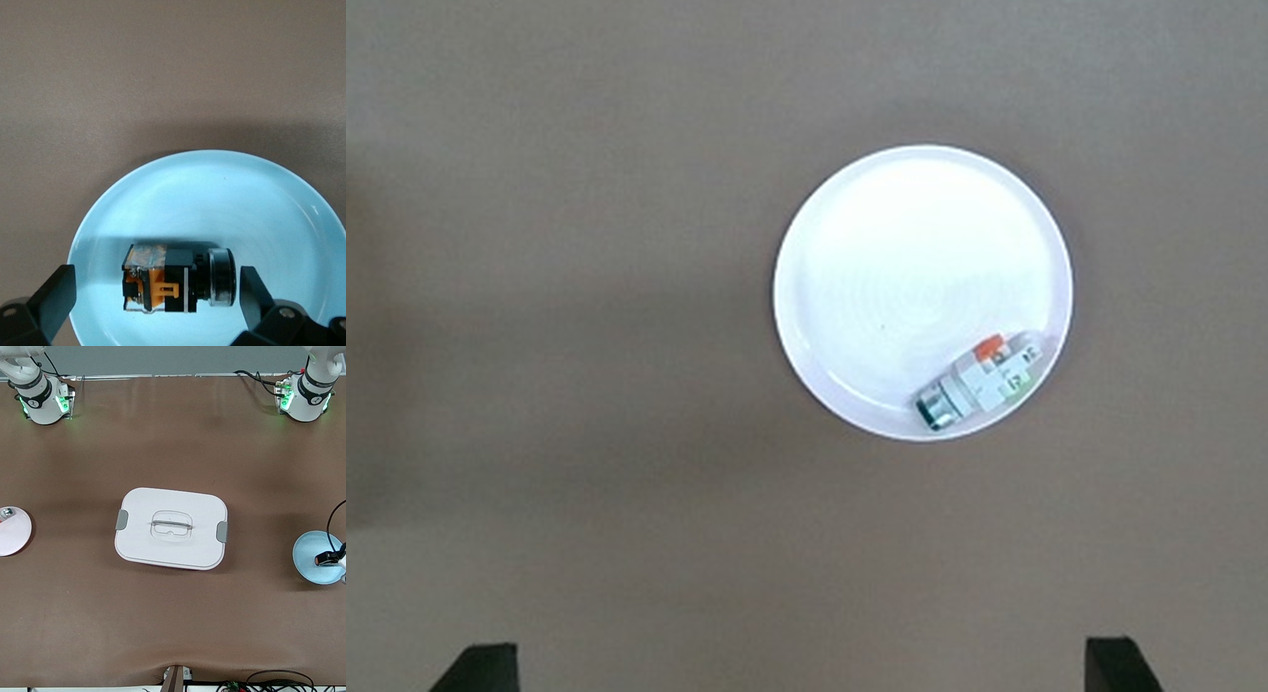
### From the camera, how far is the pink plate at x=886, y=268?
603 mm

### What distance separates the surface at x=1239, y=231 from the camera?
582 mm

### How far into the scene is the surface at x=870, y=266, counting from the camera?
603 mm

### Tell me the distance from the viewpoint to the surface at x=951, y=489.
631 mm

